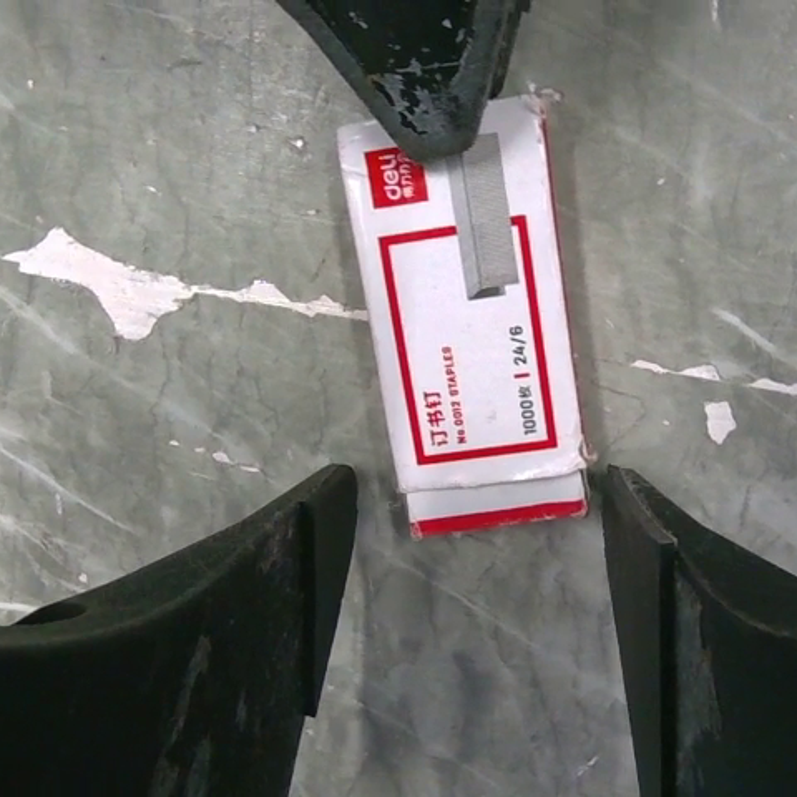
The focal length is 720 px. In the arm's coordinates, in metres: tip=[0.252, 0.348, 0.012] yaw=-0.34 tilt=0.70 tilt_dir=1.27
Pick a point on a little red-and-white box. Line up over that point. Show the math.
Little red-and-white box: pixel (474, 357)
Spot straight below the gripper: (476, 485)
Offset right in the picture ≈ 0.001 m
Offset up in the picture ≈ 0.028 m
Picture right, in the arm's axes = (cos(yaw), sin(yaw)) = (cos(-0.34), sin(-0.34)) = (0.943, -0.333)
Picture up, in the arm's axes = (-sin(yaw), cos(yaw)) = (0.333, 0.943)
Move = offset right × picture right + offset up × picture up = 0.001 × (0.943, -0.333) + 0.028 × (0.333, 0.943) = (0.010, 0.026) m
Goal = tip + move = (0.252, 0.348) + (0.010, 0.026) = (0.262, 0.374) m
Length of the move = √(0.010² + 0.026²) = 0.028 m
Lined up to begin with (within 0.02 m)? 0.028 ≥ 0.02, so no
